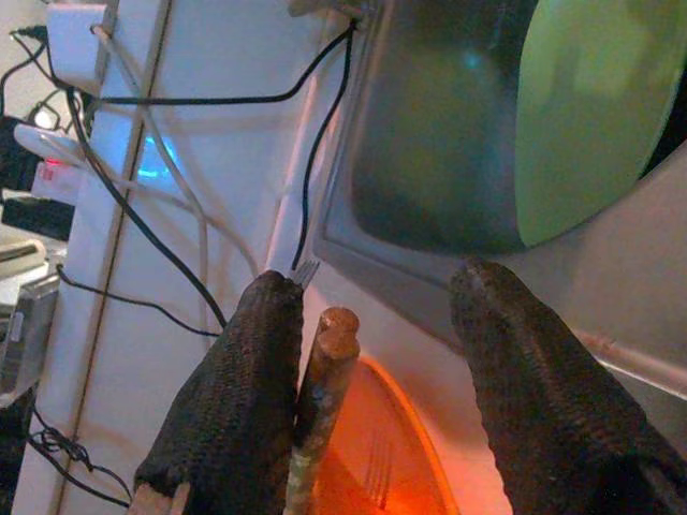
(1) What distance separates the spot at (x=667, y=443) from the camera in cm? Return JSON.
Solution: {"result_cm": 5.7}
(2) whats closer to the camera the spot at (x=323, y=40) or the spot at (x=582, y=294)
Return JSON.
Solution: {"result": "spot at (x=582, y=294)"}
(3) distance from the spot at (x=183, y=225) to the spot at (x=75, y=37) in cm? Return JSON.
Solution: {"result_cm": 19.2}
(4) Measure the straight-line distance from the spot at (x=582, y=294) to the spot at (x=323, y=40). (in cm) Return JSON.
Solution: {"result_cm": 44.2}
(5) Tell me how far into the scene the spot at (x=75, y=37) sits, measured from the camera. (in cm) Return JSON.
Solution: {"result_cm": 38.6}
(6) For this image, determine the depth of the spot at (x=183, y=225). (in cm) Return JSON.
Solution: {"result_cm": 45.0}
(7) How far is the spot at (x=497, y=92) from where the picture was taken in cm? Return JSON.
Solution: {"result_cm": 42.9}
